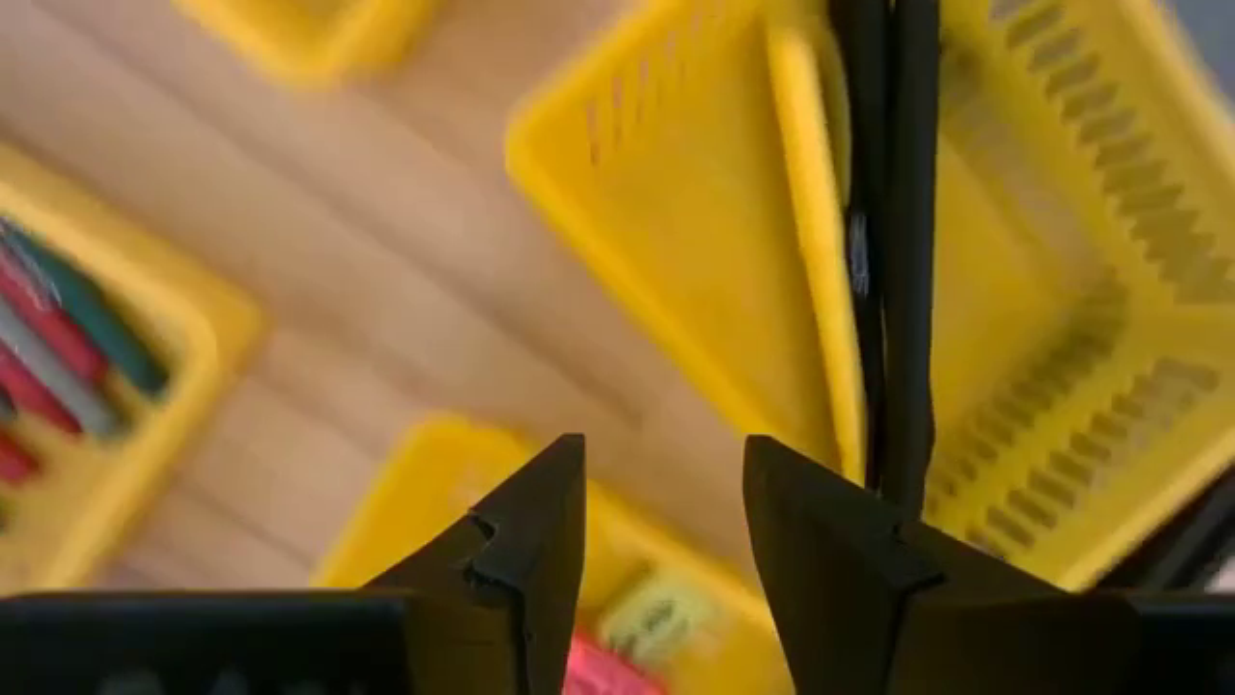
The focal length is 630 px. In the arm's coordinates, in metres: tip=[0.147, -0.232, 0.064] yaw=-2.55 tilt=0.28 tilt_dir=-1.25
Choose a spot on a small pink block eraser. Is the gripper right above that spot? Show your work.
Small pink block eraser: at (585, 663)
Where the gripper would land: (634, 394)
Error right in the picture ≈ -0.014 m
Error up in the picture ≈ -0.077 m
Picture right, in the arm's axes = (cos(yaw), sin(yaw)) = (cos(-2.55), sin(-2.55)) = (-0.830, -0.558)
Picture up, in the arm's axes = (-sin(yaw), cos(yaw)) = (0.558, -0.830)
Move = error right * picture right + error up * picture up = -0.014 * (-0.830, -0.558) + (-0.077) * (0.558, -0.830) = (-0.031, 0.072) m
Goal = tip + move = (0.147, -0.232) + (-0.031, 0.072) = (0.116, -0.160) m
Distance to move = sqrt((-0.031)^2 + 0.072^2) = 0.078 m
Lined up (within 0.02 m)? 0.078 >= 0.02, so no
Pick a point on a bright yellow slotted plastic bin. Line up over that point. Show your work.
Bright yellow slotted plastic bin: at (70, 512)
Where the gripper would land: (634, 394)
Error right in the picture ≈ -0.151 m
Error up in the picture ≈ -0.030 m
Picture right, in the arm's axes = (cos(yaw), sin(yaw)) = (cos(-2.55), sin(-2.55)) = (-0.830, -0.558)
Picture up, in the arm's axes = (-sin(yaw), cos(yaw)) = (0.558, -0.830)
Move = error right * picture right + error up * picture up = -0.151 * (-0.830, -0.558) + (-0.030) * (0.558, -0.830) = (0.109, 0.109) m
Goal = tip + move = (0.147, -0.232) + (0.109, 0.109) = (0.256, -0.123) m
Distance to move = sqrt(0.109^2 + 0.109^2) = 0.154 m
Lined up before moving (within 0.02 m)? 0.154 >= 0.02, so no
